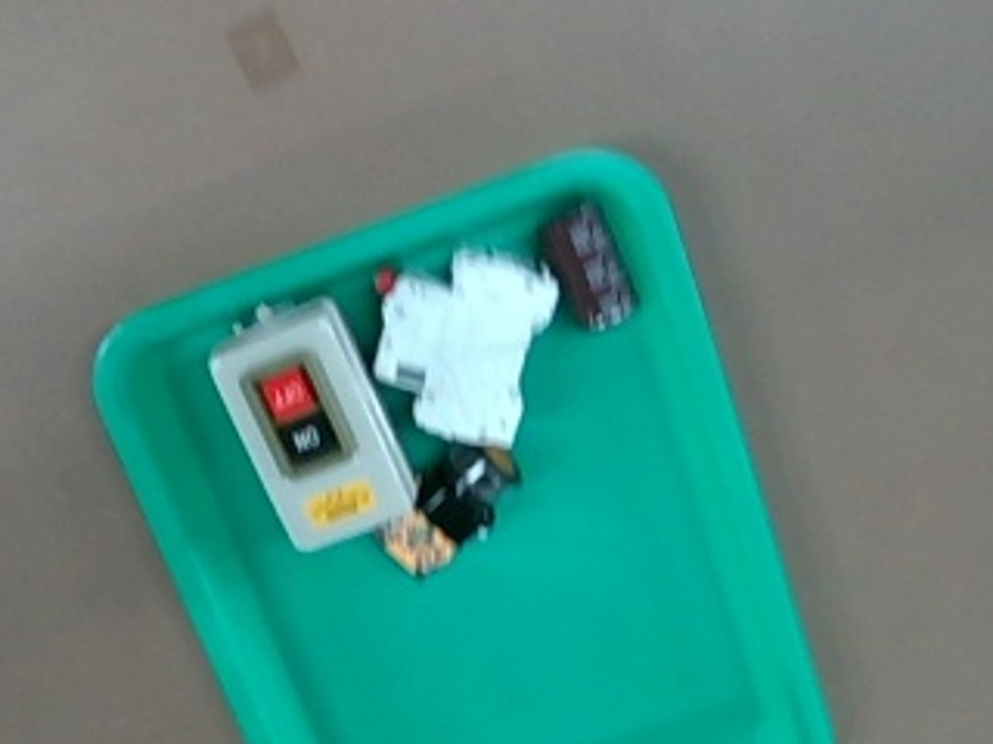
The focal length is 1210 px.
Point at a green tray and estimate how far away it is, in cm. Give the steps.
Position in the image: (625, 717)
Edge pixels: (205, 653), (748, 456)
Apparent size = √((748 - 205)² + (653 - 456)²) = 578 px
Actual size ≈ 26.2 cm
Depth = focal length · actual size / apparent size = 1210 · 26.2 / 578 = 54.8 cm
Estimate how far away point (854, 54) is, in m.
0.497
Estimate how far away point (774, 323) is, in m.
0.531
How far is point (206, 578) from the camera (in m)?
0.559
